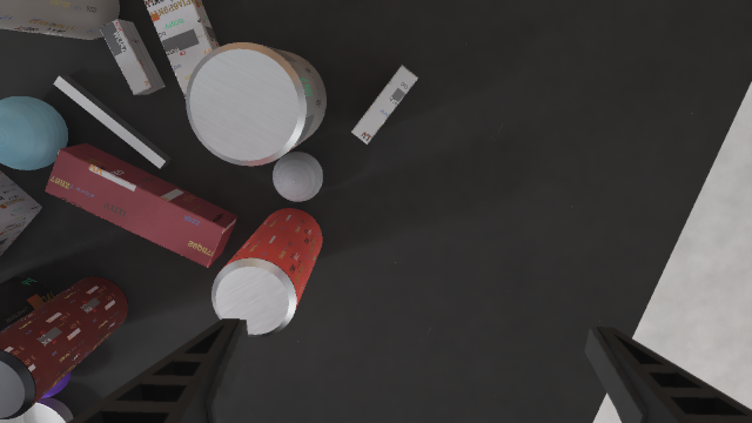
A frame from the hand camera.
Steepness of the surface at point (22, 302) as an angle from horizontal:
90 degrees
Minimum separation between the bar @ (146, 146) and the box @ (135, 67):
0.031 meters
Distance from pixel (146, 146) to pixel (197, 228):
0.081 meters
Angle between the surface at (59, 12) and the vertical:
0 degrees
